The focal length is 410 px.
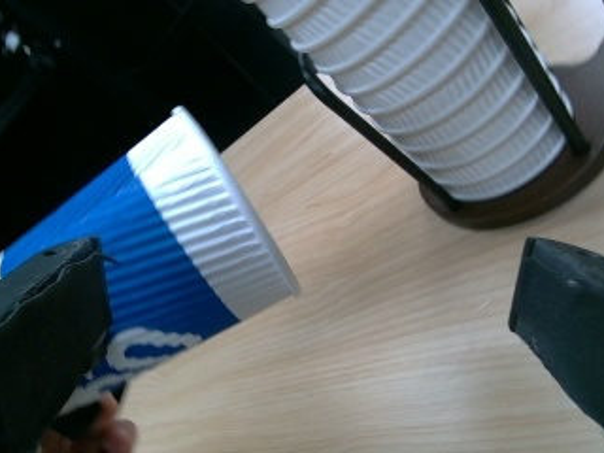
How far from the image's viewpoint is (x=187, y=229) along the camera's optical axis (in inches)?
4.42

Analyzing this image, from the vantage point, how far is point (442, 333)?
0.22 meters

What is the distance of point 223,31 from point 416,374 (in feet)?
4.16

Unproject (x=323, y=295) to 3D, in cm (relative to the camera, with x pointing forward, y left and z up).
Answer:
(30.5, -1.6, -5.1)

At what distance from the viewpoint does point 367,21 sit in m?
0.16

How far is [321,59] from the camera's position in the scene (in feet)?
0.61

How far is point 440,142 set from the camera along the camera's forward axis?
0.20 m

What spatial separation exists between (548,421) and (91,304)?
0.17m

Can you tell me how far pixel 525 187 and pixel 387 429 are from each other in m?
0.14

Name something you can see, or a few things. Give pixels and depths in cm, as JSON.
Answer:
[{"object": "cup", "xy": [159, 255], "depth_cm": 11.3}]

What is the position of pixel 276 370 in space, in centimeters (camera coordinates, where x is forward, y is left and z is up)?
(29.8, 1.9, -10.5)

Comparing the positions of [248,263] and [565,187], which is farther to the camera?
[565,187]

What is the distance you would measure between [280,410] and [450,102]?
0.21m

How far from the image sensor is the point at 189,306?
0.12 meters

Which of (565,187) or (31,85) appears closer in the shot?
(565,187)

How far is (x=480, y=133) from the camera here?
19.7 cm

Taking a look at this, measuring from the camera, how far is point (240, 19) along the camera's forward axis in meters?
1.28

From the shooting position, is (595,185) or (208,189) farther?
(595,185)
